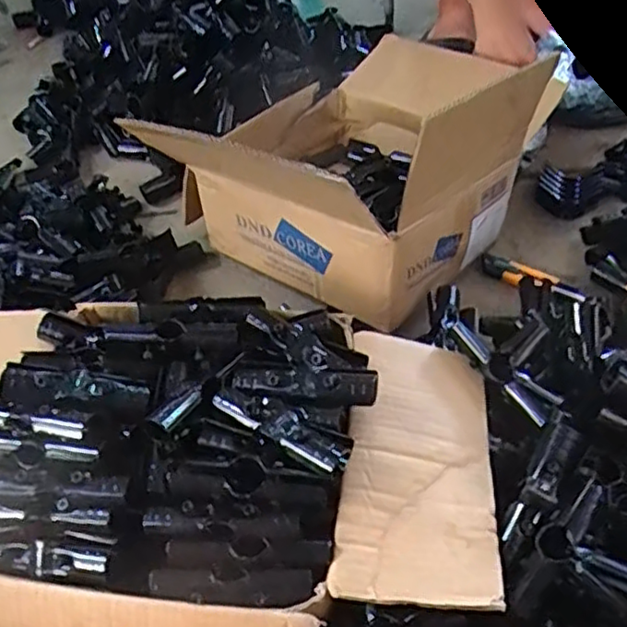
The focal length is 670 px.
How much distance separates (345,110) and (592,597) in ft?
2.414

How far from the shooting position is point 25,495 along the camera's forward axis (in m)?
0.562

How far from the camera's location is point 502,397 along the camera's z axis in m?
0.651

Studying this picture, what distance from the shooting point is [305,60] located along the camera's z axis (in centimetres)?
116.5

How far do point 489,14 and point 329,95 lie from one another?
0.272 m

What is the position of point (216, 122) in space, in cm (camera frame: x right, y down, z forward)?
(-15.7, -30.9, 107.9)

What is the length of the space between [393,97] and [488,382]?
0.521m

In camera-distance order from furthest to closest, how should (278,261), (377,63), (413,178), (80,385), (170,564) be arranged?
(377,63) → (278,261) → (413,178) → (80,385) → (170,564)

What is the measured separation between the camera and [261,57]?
1112mm

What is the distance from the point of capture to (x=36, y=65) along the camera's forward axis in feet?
4.209

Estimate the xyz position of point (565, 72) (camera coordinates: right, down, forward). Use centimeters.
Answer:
(41.6, -39.7, 110.2)

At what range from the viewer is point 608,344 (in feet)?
2.294

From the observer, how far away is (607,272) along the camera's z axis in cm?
87.0

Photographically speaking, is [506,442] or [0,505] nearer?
[0,505]

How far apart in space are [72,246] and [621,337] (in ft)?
2.303

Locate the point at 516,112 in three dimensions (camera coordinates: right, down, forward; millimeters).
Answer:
(237, -235, 780)

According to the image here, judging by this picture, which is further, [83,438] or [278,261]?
[278,261]

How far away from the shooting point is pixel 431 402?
65.3 centimetres

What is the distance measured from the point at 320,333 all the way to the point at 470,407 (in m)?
0.164

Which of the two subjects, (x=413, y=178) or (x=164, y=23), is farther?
(x=164, y=23)

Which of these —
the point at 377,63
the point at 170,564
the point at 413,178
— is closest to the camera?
the point at 170,564

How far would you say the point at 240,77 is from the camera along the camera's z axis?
108.5 cm

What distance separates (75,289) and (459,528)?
549mm
